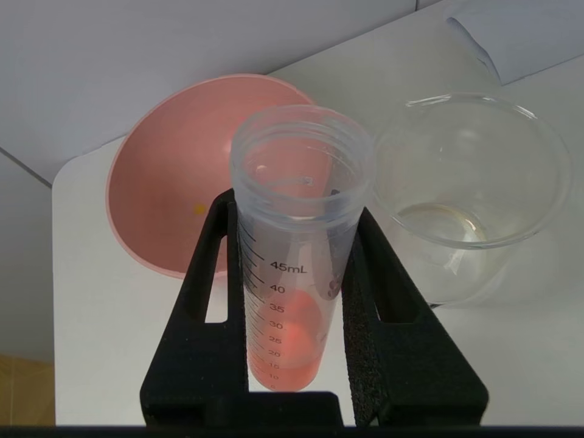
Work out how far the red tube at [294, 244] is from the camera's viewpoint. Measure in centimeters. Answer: ~9.6 cm
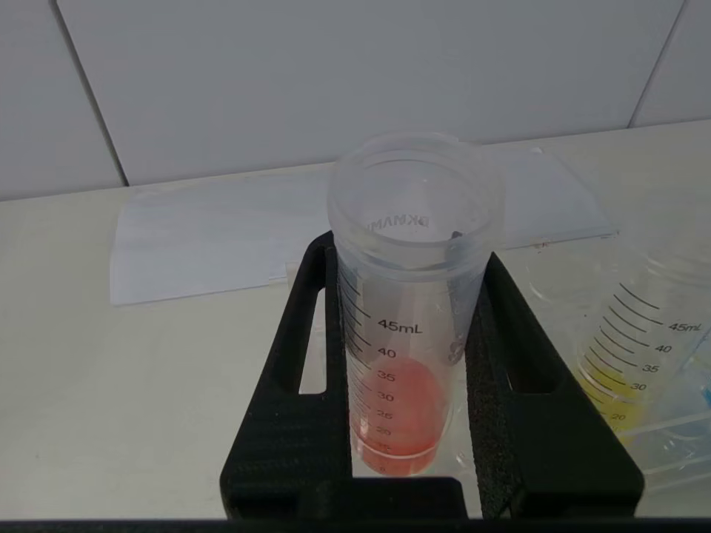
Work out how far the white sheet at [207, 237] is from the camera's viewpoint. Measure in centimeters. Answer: ~29.2 cm
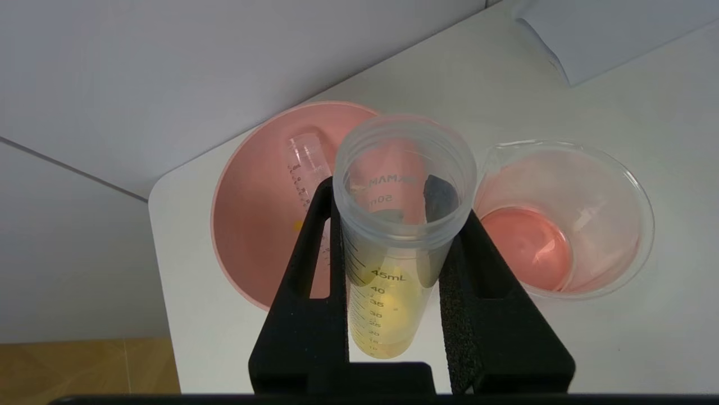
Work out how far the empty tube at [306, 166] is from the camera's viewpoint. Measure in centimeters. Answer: ~27.1 cm
